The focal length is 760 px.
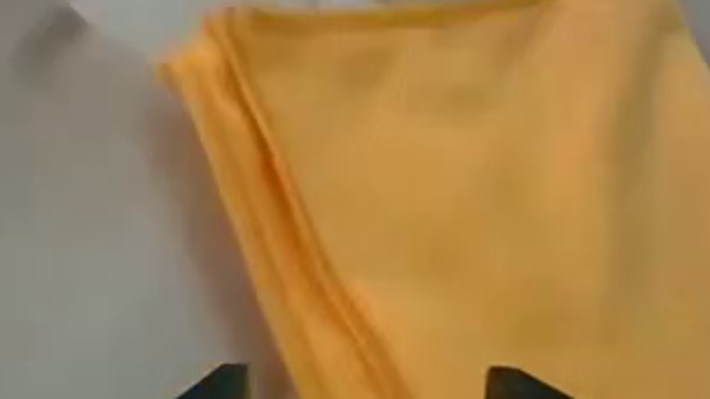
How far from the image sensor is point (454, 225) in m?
0.168

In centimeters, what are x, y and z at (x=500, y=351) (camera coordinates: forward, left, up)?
(15.7, -3.0, -3.2)

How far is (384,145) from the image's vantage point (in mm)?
171

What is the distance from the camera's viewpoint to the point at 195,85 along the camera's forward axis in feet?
0.530

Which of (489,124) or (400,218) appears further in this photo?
(489,124)

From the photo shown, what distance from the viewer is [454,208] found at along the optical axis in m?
0.170

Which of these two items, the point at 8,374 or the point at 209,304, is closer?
the point at 8,374

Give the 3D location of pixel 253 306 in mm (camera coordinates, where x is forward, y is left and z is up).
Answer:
(156, 22, -23)

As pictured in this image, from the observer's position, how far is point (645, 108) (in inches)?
7.98

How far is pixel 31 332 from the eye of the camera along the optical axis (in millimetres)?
136

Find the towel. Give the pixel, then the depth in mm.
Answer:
[528, 260], 170 mm

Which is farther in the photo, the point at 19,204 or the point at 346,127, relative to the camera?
the point at 346,127

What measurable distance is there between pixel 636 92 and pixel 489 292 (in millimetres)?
76

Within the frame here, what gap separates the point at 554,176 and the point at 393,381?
6.8 centimetres

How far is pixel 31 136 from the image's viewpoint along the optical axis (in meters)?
0.156

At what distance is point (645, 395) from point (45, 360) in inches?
4.93

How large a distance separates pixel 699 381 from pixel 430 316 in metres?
0.067

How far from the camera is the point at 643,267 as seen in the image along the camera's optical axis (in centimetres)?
18.1
